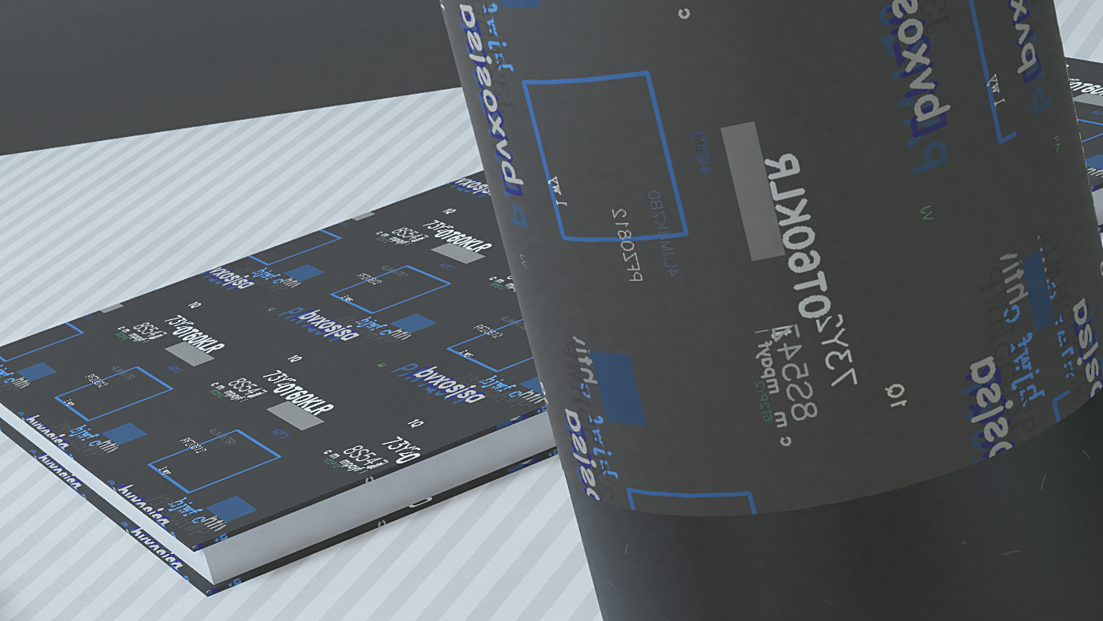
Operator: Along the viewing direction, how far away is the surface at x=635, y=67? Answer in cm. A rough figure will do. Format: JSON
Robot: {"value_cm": 35}
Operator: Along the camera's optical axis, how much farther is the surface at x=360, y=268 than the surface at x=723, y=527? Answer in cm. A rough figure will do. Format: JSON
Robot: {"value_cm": 26}
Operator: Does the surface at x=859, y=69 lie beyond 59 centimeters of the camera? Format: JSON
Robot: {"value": false}
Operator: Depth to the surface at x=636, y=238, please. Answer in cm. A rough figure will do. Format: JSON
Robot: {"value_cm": 36}
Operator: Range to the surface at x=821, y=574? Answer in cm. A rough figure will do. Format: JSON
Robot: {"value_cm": 37}
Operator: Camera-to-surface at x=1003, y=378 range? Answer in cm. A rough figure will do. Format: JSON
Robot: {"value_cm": 36}
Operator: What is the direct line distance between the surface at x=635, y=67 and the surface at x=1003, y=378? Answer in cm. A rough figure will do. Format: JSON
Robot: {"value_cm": 6}
